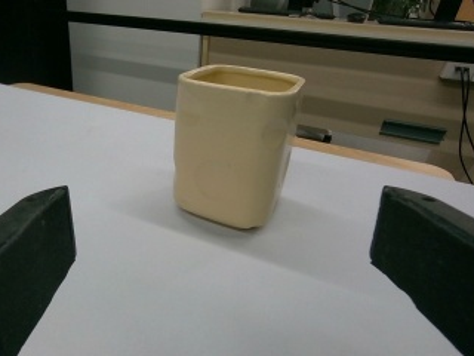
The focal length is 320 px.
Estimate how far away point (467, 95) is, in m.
1.094
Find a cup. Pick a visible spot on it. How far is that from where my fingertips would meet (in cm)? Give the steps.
Where the fingertips would meet: pixel (218, 196), depth ~ 11.2 cm
Cup: pixel (236, 100), depth ~ 20.3 cm
Ahead = object depth - fingertip depth = 20.3 - 11.2 = 9.1 cm
Right of the fingertips ~ 1.8 cm
Down from the fingertips ~ -5.5 cm
Total distance = sqrt(ahead**2 + right**2 + down**2) = sqrt(9.1**2 + 1.8**2 + (-5.5)**2) = 10.8 cm
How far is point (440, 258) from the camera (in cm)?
7.0
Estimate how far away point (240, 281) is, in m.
0.208
